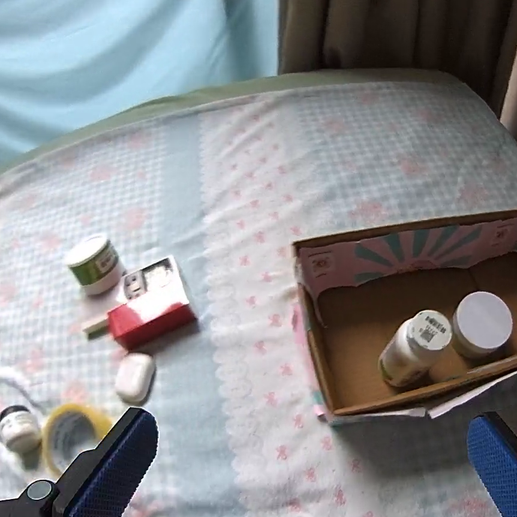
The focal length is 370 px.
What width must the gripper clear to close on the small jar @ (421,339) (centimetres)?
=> ~4.5 cm
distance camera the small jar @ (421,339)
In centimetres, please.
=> ~30.7 cm
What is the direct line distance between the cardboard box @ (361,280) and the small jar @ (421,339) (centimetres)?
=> ~14.5 cm
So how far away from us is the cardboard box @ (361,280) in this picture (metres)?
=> ~0.435 m
